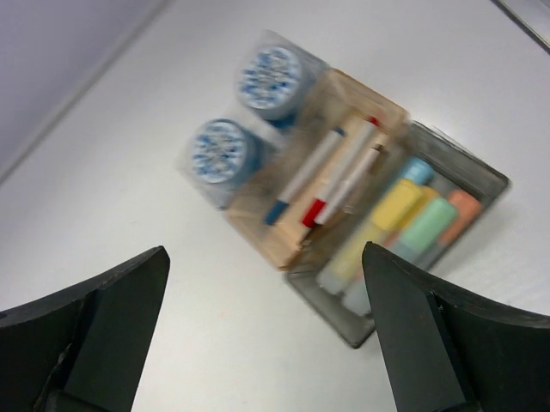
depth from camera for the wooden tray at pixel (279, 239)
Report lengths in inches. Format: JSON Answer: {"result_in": 13.9}
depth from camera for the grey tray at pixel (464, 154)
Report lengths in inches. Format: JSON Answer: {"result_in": 9.4}
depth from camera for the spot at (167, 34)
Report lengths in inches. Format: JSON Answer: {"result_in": 18.8}
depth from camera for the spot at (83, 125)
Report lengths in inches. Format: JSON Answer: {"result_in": 20.9}
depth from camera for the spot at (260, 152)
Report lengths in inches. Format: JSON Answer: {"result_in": 12.6}
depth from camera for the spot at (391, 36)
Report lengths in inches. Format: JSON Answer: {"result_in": 13.3}
